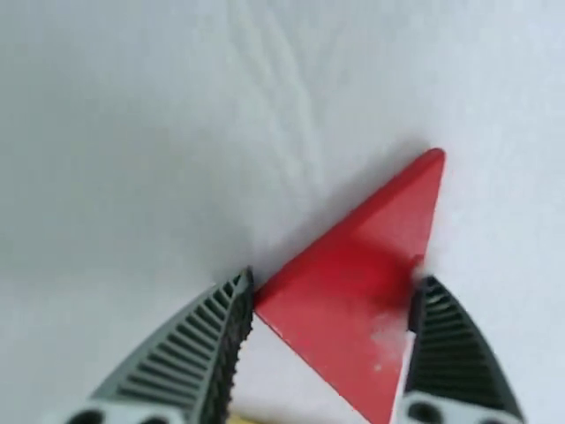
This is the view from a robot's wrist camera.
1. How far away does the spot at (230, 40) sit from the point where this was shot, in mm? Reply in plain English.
The depth of the spot at (230, 40) is 99 mm.
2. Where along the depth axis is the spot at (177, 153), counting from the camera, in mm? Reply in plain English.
The z-distance from the camera to the spot at (177, 153) is 107 mm.
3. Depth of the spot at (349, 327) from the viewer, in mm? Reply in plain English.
Looking through the camera, the spot at (349, 327) is about 123 mm away.
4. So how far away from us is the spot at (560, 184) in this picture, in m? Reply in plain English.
The spot at (560, 184) lies at roughly 0.115 m from the camera.
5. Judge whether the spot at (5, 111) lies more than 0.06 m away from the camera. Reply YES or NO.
YES
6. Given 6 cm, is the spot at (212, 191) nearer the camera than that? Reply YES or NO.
NO
